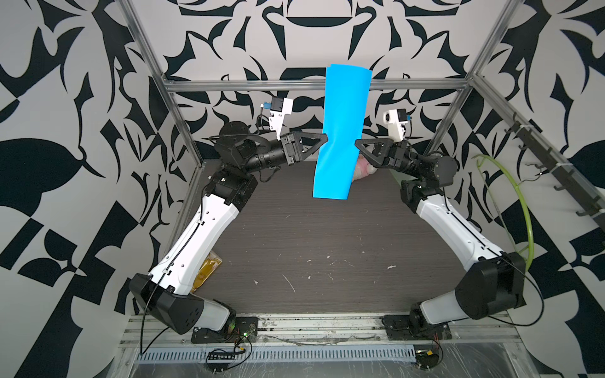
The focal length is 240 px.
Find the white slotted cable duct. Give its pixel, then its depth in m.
(162, 357), 0.708 m
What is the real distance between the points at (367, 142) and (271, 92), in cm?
58.1
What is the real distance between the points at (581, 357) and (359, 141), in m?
0.76
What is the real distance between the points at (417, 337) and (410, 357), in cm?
6.0
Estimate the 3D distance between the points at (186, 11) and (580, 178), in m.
1.18
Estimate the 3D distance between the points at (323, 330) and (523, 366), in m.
0.59
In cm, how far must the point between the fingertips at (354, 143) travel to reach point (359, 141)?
1.2
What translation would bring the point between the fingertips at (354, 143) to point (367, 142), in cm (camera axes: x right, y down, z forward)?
3.0, -0.1, -0.1
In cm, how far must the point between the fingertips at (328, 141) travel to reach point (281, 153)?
11.0
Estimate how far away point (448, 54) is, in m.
0.86
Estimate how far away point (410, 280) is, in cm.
85.9
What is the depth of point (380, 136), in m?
1.16
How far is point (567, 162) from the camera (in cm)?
60.3
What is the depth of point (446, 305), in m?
0.56
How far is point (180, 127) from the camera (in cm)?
107.6
